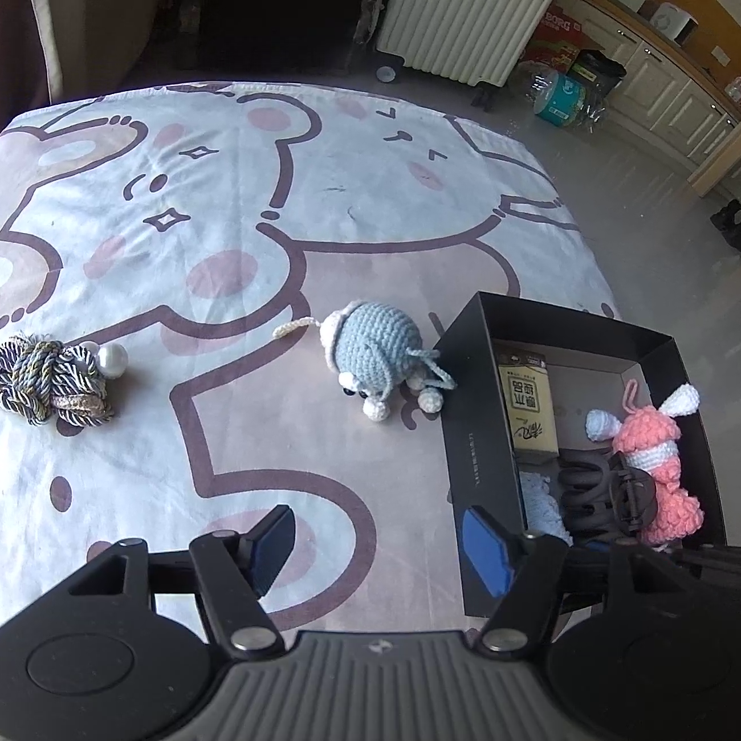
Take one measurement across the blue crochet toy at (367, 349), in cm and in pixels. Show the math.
Physical size ~ 8.6 cm
Edges: (328, 316), (439, 409)
Size in the image = sqrt((439 - 328)**2 + (409 - 316)**2) = 145 px
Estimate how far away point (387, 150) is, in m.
0.375
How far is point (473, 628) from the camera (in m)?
0.218
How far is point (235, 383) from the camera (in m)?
0.235
